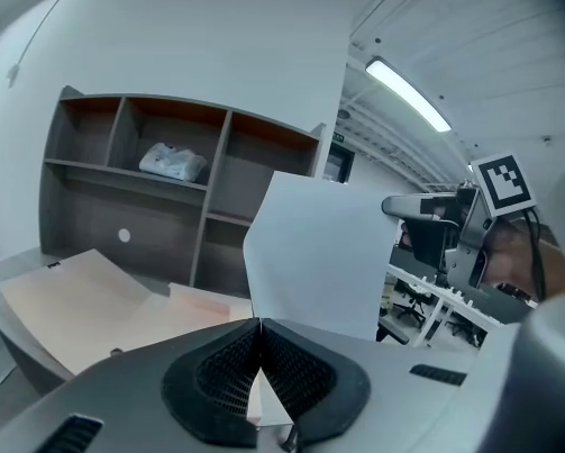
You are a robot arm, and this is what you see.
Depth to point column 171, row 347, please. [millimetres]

Roughly 53 mm

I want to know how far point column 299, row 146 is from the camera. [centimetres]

Roughly 52.1 cm

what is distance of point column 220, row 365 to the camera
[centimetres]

Roughly 5.7 cm

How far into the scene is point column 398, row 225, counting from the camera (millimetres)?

Roughly 234 mm

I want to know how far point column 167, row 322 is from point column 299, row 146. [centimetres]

Roughly 62.7 cm

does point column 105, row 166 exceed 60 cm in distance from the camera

No

